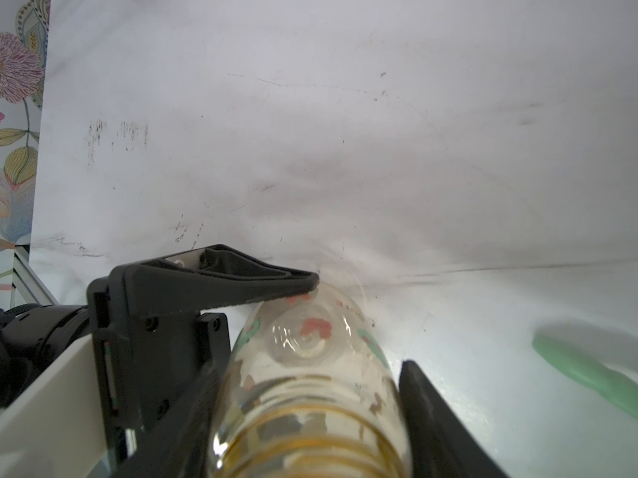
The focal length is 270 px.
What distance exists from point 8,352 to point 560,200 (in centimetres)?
28.5

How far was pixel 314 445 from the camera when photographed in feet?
0.210

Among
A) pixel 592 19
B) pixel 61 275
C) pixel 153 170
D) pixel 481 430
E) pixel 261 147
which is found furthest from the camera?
pixel 61 275

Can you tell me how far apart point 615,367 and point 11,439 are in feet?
0.762

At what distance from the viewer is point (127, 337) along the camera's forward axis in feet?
0.345

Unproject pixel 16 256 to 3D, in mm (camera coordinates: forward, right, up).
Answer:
(468, -560, -30)

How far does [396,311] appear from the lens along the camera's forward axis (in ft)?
0.563

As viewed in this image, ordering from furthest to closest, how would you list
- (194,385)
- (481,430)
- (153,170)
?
(153,170) > (481,430) > (194,385)

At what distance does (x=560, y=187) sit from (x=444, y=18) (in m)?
0.103

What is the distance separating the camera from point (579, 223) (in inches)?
5.18

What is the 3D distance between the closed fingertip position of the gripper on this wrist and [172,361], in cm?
7.0

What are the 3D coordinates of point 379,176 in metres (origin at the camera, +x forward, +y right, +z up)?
(0.170, 0.038, 0.037)

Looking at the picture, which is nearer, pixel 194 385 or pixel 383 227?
pixel 194 385

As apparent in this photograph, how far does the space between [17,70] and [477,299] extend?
0.666 m

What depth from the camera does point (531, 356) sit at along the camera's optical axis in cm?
14.4

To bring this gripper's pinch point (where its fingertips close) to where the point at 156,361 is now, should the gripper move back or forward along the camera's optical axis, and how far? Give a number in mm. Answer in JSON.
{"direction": "forward", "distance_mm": 19}

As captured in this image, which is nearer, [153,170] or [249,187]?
[249,187]

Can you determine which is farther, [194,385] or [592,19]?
[592,19]

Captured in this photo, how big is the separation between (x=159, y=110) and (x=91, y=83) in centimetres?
14.8

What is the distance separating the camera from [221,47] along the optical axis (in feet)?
0.718

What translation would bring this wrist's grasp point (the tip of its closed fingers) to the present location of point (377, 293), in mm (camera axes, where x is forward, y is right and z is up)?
(80, 41, 15)

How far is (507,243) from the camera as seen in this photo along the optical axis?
14.4cm

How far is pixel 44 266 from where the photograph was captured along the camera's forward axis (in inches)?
15.92

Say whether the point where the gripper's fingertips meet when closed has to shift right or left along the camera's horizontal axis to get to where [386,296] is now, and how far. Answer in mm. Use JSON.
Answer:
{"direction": "right", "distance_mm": 46}

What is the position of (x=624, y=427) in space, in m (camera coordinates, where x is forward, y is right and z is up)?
(0.132, 0.138, -0.080)

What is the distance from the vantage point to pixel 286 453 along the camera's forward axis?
63 millimetres

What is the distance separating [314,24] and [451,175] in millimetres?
134
